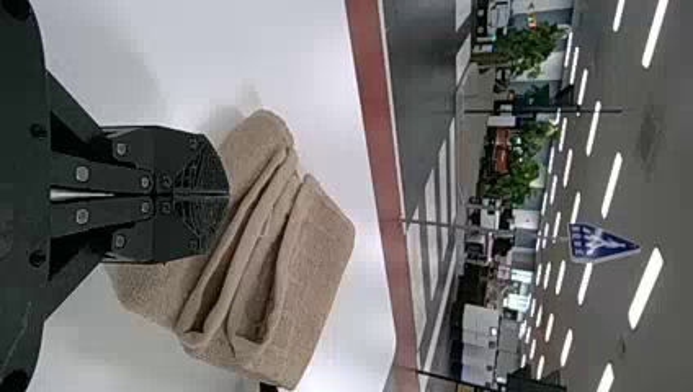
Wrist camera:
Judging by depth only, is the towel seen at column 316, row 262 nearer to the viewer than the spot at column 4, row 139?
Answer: no
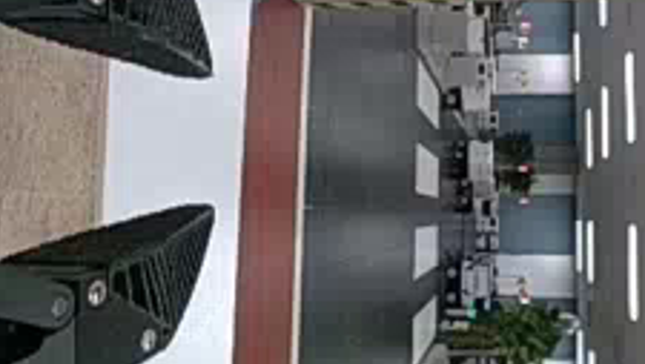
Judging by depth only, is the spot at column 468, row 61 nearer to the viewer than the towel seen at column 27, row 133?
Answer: no
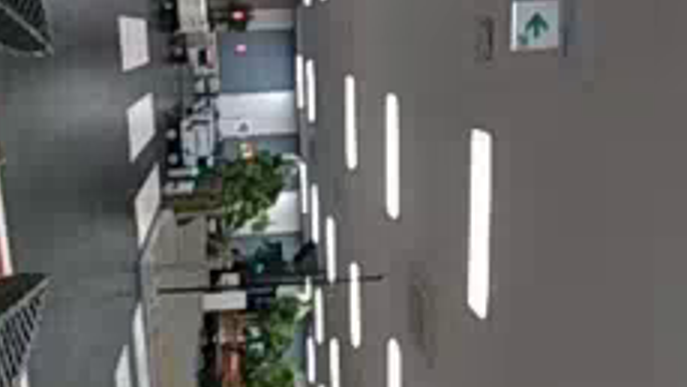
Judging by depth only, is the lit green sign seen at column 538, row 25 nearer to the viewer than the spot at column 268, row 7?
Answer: yes
